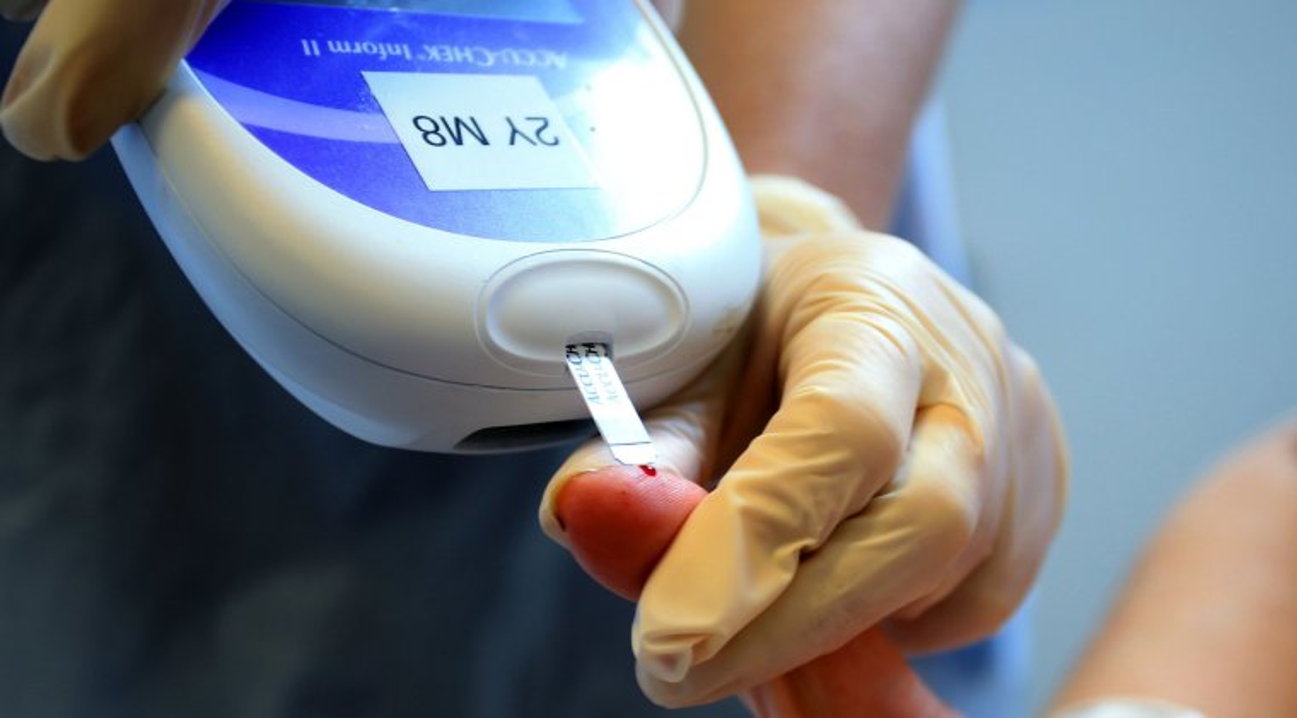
By my estimate, the latex glove at 843,469 is 28.2 cm from the camera.
From the viewpoint of this photo, the oval button on device at 579,309 is 29.3 cm away.
The test strip at 610,405 appears at a camera distance of 29.0 cm.
Looking through the camera, the white label sticker on device at 482,132 is about 31.2 cm away.
Looking through the camera, point 193,399 is about 33.3 cm away.
The latex glove at 843,469 lies at a distance from the test strip at 610,405 of about 3.4 cm.
As the crow flies, the white label sticker on device at 482,132 to the oval button on device at 579,309 is 3.6 cm.
